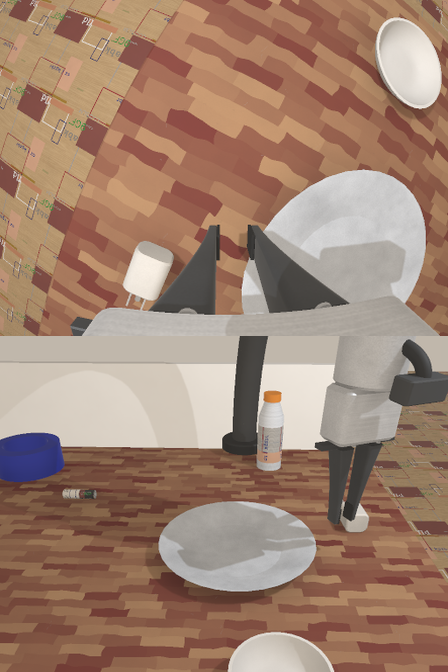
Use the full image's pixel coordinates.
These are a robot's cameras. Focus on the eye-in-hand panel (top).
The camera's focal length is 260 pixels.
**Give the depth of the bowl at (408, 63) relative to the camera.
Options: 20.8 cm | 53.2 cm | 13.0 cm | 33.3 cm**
20.8 cm

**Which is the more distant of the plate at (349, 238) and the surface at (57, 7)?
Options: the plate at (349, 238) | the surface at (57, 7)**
the surface at (57, 7)

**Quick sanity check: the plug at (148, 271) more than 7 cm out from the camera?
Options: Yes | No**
Yes

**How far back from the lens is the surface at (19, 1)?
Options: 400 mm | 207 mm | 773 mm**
773 mm

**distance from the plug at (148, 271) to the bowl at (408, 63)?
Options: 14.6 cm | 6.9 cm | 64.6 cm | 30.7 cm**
30.7 cm

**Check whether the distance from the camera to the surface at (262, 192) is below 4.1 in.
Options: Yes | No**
No

